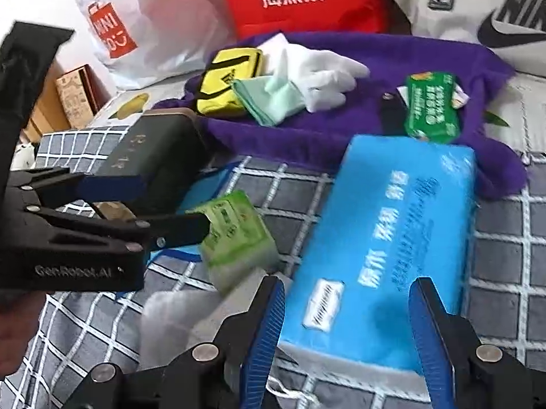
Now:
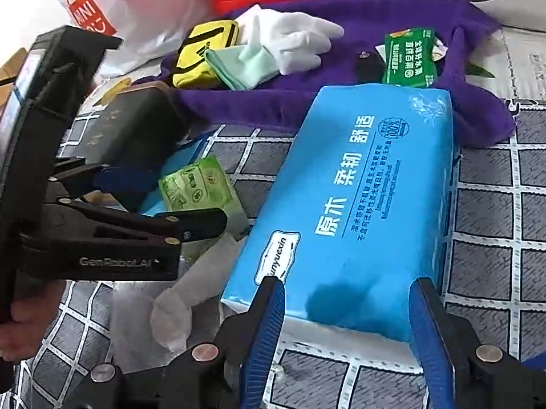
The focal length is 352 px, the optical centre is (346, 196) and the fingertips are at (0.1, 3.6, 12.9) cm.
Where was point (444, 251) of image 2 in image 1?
[461, 294]
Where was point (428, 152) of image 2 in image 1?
[456, 210]
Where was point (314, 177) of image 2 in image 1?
[353, 228]
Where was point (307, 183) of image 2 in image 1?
[347, 235]
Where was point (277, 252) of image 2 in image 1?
[323, 299]
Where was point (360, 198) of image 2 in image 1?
[398, 253]
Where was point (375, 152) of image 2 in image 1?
[410, 209]
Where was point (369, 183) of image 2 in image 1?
[405, 239]
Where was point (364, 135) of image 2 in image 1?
[400, 192]
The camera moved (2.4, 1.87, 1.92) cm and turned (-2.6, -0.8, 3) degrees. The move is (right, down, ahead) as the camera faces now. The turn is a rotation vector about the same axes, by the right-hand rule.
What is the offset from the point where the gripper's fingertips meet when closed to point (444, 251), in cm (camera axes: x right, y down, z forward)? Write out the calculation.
Same point in image 1: (461, 294)
Lens distortion: too large to triangulate
Depth ≈ 19.2 cm
Right of the camera ≈ 5.5 cm
Down from the camera ≈ 3.1 cm
Offset = (right, down, depth) - fingertips = (5.5, 3.1, 19.2) - (0.1, 3.6, 12.9) = (5.4, -0.5, 6.3) cm
Would closing now pinch that exact spot? no
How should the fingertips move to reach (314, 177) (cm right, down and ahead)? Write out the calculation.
Same point in image 1: (353, 228)
Lens distortion: small
Without the rotation = (353, 228) rotated by (2.6, 0.8, -3) degrees = (359, 211)
Disparity in x = 359 - 314 = 45 px
Pixels from centre = 359 - 346 = 13 px
Depth = (focal length × move right - pixels from centre × move ahead) / disparity = (352 × 2.4 - 13 × 1.92) / 45 = (844.8 - 24.96) / 45 = 819.84 / 45 = 18.2 cm
Right of the camera = (x - centre x) × depth / focal length = (314 - 346) × 18.2 / 352 = -1.7 cm
Down from the camera = (y - centre y) × depth / focal length = (177 - 196) × 18.2 / 352 = -1.0 cm
Offset = (right, down, depth) - fingertips = (-1.7, -1.0, 18.2) - (0.1, 3.6, 12.9) = (-1.8, -4.6, 5.3) cm
Would closing now pinch that exact spot? no
